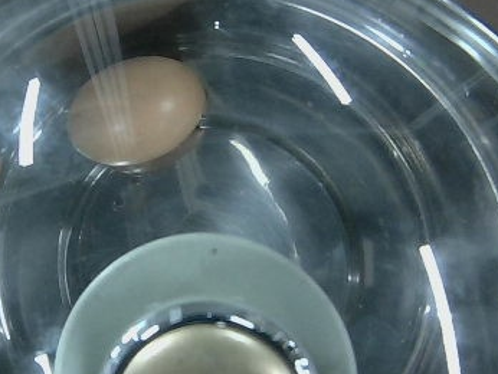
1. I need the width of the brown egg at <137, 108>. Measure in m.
0.055m
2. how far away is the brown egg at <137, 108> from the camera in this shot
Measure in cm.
26.0cm
